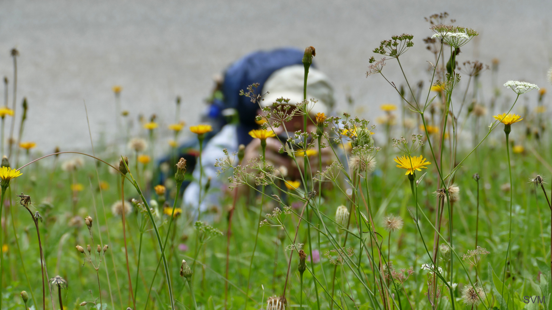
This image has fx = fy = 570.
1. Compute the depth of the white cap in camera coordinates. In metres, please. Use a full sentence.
The white cap appears at a camera distance of 1.41 meters.
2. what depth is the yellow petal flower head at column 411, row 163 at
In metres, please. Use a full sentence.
The camera is separated from the yellow petal flower head at column 411, row 163 by 0.53 meters.
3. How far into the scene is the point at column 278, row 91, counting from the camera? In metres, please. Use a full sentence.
Seen from the camera, the point at column 278, row 91 lies at a depth of 1.41 meters.
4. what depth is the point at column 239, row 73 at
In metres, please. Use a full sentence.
The point at column 239, row 73 appears at a camera distance of 1.59 meters.
